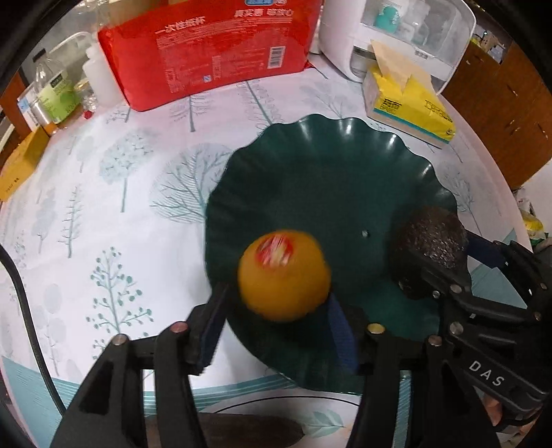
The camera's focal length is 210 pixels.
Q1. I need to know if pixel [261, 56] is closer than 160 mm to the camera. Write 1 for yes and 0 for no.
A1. 0

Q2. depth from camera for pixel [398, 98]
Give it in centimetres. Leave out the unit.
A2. 19.1

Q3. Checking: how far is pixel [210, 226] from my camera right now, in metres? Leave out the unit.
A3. 0.138

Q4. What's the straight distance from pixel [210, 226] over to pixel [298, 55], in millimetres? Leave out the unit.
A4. 289

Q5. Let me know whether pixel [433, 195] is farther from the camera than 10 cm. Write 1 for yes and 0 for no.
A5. 1

